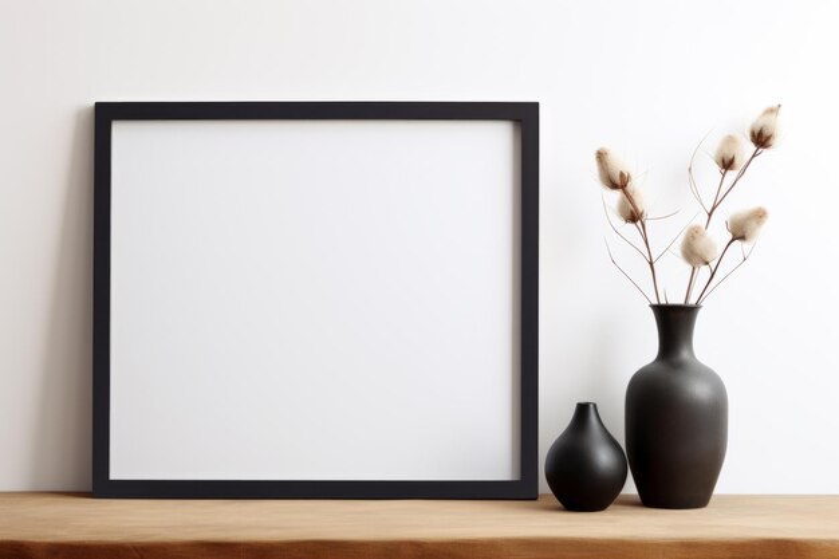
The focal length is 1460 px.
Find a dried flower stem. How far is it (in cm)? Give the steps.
Position in the image: (711, 215)
Edge pixels: (697, 303), (755, 148)
Size in pixels = √((755 - 697)² + (303 - 148)²) = 165 px
Real size ≈ 17.7 cm
Distance from the camera = focal length · real size / size in pixels = 1460 · 17.7 / 165 = 156.6 cm
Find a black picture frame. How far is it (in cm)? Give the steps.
Position in the image: (314, 110)
Edge pixels: (93, 339), (535, 255)
Size in pixels = √((535 - 93)² + (339 - 255)²) = 450 px
Real size ≈ 47.1 cm
Distance from the camera = focal length · real size / size in pixels = 1460 · 47.1 / 450 = 152.8 cm
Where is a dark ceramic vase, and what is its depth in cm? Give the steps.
Position in the image: (674, 417)
Edge pixels: (674, 304), (677, 506)
Size in pixels = √((677 - 674)² + (506 - 304)²) = 202 px
Real size ≈ 20.1 cm
Distance from the camera = focal length · real size / size in pixels = 1460 · 20.1 / 202 = 145.3 cm
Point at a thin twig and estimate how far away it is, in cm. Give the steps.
Position in the image: (645, 240)
Edge pixels: (625, 189), (660, 303)
Size in pixels = √((660 - 625)² + (303 - 189)²) = 119 px
Real size ≈ 12.6 cm
Distance from the camera = focal length · real size / size in pixels = 1460 · 12.6 / 119 = 154.6 cm
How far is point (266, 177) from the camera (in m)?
1.536
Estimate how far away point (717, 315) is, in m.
1.555
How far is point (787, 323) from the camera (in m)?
1.556
